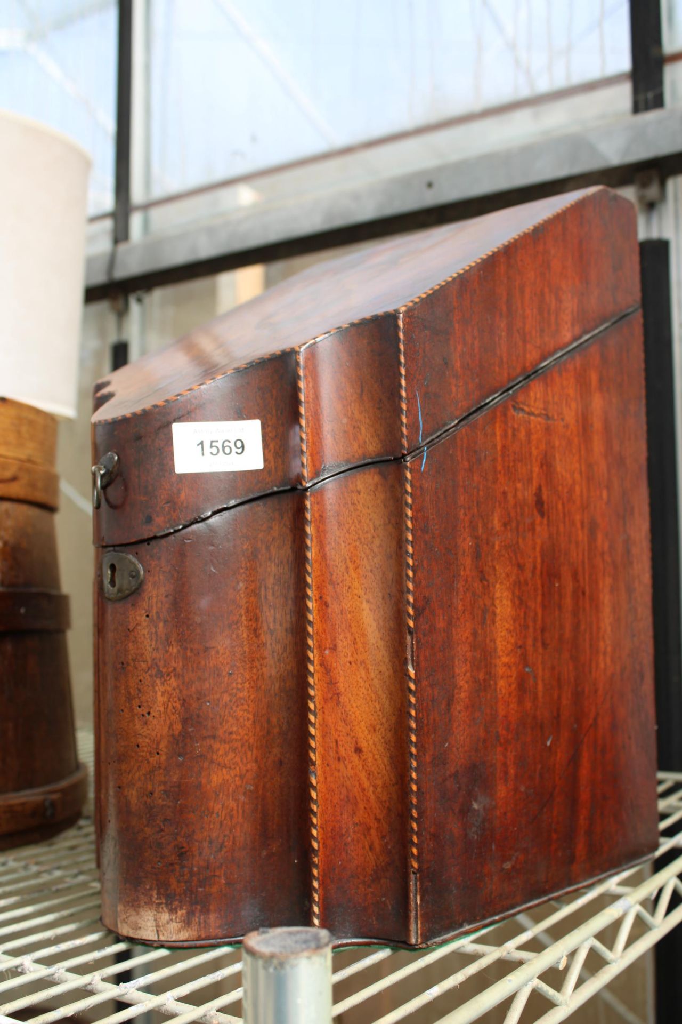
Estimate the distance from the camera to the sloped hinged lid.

Approximately 65.1 centimetres

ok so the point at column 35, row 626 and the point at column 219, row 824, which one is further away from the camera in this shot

The point at column 35, row 626

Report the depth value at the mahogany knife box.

Approximately 65.1 centimetres

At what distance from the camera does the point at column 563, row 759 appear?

Approximately 70.8 centimetres

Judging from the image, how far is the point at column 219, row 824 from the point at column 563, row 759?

Approximately 18.1 centimetres

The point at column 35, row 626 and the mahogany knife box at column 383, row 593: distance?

Approximately 30.1 centimetres

